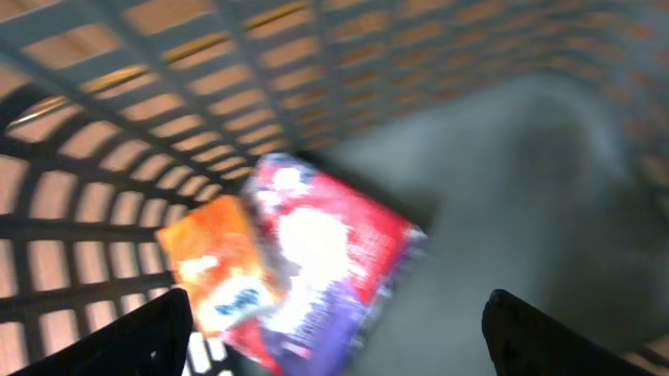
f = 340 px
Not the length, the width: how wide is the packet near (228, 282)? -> 0.050 m.
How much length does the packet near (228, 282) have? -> 0.077 m.
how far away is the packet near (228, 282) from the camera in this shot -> 0.205 m.
